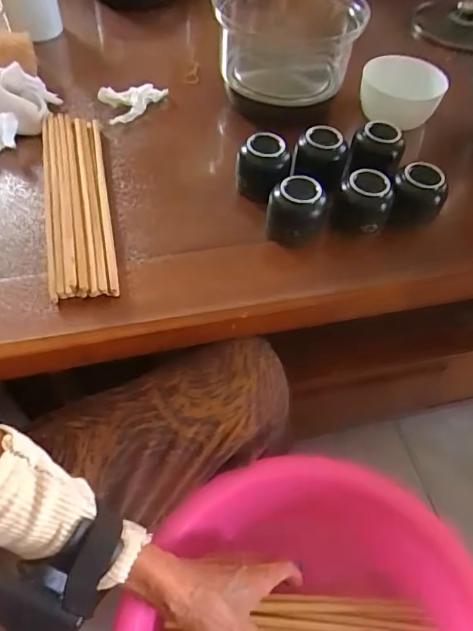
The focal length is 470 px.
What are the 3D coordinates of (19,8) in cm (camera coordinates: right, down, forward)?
(-28.3, -40.0, 61.3)

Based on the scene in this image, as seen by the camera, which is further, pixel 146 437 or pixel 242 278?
pixel 242 278

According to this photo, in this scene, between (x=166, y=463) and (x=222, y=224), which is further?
(x=222, y=224)

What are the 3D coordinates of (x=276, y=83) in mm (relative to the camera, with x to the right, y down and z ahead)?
(48, -280, 569)

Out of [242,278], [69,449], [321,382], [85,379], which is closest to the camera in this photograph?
[69,449]

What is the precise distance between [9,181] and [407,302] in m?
0.408

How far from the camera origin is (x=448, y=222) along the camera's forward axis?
1.597ft

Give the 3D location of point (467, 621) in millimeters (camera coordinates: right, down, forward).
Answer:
(198, 263, 405)

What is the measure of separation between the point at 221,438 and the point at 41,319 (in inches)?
6.89

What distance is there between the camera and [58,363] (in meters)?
0.388

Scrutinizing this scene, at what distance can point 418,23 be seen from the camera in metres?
0.743

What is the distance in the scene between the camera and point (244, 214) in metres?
0.462

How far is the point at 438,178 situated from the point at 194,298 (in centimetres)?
25.0

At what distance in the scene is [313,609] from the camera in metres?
0.418

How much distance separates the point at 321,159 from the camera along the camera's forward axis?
458 mm

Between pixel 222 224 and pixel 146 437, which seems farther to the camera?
pixel 222 224

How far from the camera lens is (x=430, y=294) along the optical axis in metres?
0.437

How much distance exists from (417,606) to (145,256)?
401 millimetres

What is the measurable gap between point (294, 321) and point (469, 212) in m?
0.242

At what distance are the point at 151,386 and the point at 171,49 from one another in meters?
0.587

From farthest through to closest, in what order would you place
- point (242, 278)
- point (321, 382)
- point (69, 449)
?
point (321, 382) > point (242, 278) > point (69, 449)

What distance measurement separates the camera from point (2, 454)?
0.928 feet

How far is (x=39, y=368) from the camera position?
388 millimetres
